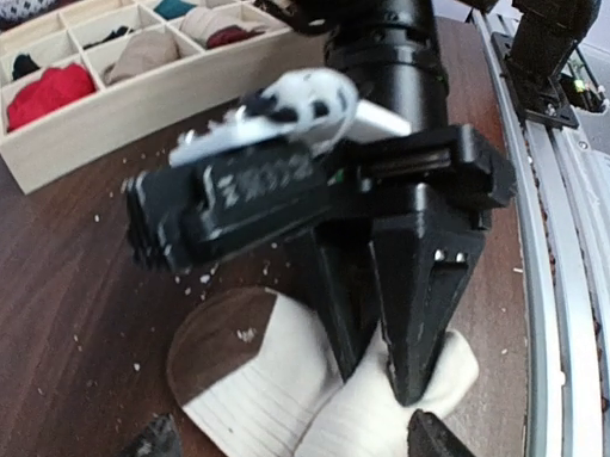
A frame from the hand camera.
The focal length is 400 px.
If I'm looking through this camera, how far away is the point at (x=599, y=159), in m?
0.30 meters.
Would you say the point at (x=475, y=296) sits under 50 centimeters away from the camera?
Yes.
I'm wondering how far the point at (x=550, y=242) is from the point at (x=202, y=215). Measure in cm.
25 centimeters.
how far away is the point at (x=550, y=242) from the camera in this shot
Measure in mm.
245 millimeters.
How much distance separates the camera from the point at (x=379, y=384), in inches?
6 inches.
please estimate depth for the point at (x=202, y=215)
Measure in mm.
81 millimeters.
